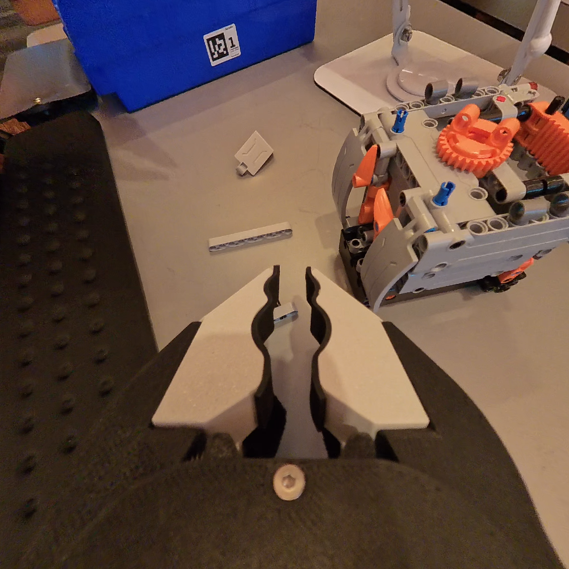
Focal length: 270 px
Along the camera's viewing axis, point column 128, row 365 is 0.175 meters out.
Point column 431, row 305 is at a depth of 0.190 meters.
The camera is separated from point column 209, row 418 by 0.063 meters.
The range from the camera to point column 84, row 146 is 0.290 meters.
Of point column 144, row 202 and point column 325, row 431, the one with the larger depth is point column 144, row 202.
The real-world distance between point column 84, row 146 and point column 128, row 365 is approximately 0.247 meters.
